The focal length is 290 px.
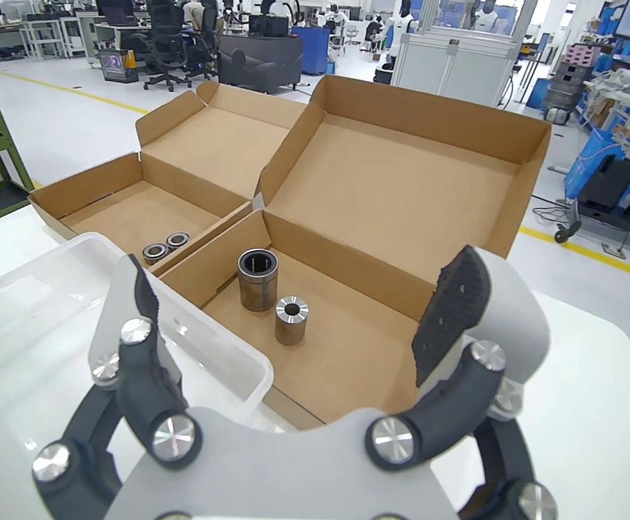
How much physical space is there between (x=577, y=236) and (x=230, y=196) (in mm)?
2152

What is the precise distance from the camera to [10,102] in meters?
2.324

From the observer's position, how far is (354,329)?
15.32 inches

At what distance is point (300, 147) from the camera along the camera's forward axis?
1.491 feet

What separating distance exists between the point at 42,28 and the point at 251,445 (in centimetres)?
614.8

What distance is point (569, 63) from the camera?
3251 mm

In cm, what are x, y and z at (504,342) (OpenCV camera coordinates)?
(5.1, 2.3, 8.2)

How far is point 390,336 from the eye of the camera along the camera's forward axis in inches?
15.25

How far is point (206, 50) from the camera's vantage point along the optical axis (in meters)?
3.095

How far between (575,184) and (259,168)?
2.374m

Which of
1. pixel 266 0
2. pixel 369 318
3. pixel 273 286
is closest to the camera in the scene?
pixel 273 286

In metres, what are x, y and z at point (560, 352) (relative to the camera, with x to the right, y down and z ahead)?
(0.331, 0.125, 0.400)

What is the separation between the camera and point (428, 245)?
385 mm

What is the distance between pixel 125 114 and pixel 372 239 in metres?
2.863

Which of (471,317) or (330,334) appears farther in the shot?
(330,334)

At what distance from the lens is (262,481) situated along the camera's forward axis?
0.054m

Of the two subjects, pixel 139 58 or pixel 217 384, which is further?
pixel 139 58

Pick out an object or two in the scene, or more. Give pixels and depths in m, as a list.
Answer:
- small steel bushing (292,320): 0.332 m
- dark sleeve (259,281): 0.354 m
